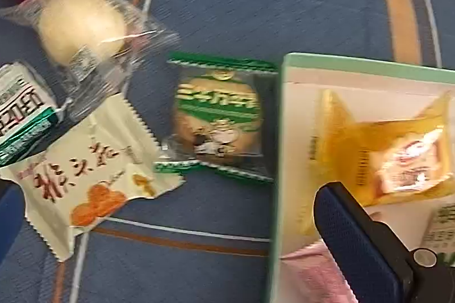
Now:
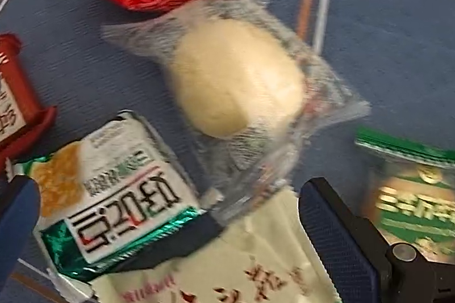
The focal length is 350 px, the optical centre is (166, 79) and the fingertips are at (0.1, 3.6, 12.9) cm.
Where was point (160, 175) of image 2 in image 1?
[32, 90]
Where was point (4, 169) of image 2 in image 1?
out of view
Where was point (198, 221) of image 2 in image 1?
[58, 118]
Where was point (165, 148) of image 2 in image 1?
[38, 77]
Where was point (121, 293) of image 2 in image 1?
[16, 174]
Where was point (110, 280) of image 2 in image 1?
[10, 168]
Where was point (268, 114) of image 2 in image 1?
[90, 42]
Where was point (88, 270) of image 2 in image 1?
out of view
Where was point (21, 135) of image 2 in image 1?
out of view
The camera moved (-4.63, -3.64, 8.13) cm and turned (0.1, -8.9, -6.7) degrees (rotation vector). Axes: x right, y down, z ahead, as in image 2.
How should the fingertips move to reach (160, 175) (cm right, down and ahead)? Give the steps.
In image 1: (32, 90)
Lens distortion: small
Corrected for the turn = (32, 90) rotated by (-0.1, 8.9, 6.7) degrees = (91, 78)
Shift in y = 78 - 175 = -97 px
Pixels from centre = 78 - 79 = -1 px
Depth = (focal length * move down - pixels from centre * move ahead) / shift = (350 * (-3.64) - (-1) * 8.13) / (-97) = (-1274 - (-8.13)) / (-97) = -1265.87 / (-97) = 13.1 cm
Right of the camera = (x - centre x) * depth / focal length = (160 - 166) * 13.1 / 350 = -0.2 cm
Down from the camera = (y - centre y) * depth / focal length = (175 - 79) * 13.1 / 350 = 3.6 cm
Offset = (right, down, depth) - fingertips = (-0.2, 3.6, 13.1) - (0.1, 3.6, 12.9) = (-0.3, 0.0, 0.2) cm
Would closing now pinch that exact spot? yes
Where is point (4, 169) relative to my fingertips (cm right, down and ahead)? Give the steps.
In image 1: out of view, so can't triangulate
Estimated depth ~ 14.7 cm
Right of the camera ~ -7.5 cm
Down from the camera ~ 4.2 cm
Offset = (right, down, depth) - fingertips = (-7.5, 4.2, 14.7) - (0.1, 3.6, 12.9) = (-7.6, 0.6, 1.8) cm
Would closing now pinch that exact spot? no
